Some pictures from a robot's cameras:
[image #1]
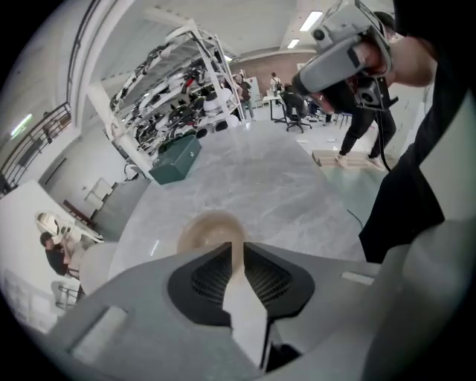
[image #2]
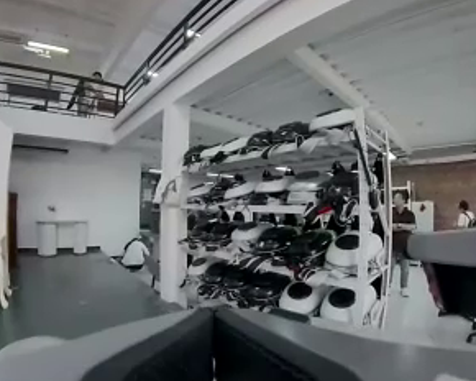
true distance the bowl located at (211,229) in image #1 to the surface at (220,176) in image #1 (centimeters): 18.9
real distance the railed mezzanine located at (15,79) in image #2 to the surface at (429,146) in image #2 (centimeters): 971.3
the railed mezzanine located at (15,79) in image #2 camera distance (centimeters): 372.0
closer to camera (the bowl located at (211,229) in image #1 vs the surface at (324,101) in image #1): surface at (324,101) in image #1
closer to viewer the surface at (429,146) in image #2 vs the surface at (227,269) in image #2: surface at (227,269) in image #2
